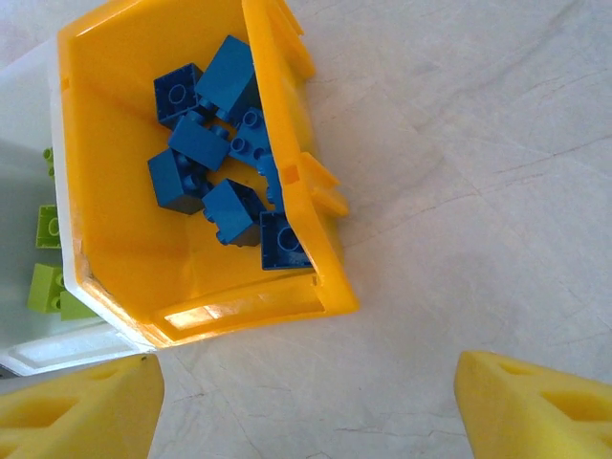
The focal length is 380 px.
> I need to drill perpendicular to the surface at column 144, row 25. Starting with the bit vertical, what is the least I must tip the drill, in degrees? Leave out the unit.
88
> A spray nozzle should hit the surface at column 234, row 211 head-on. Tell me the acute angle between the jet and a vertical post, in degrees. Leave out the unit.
1
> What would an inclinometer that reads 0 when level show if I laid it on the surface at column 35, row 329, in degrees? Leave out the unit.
89
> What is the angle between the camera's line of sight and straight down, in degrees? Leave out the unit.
22
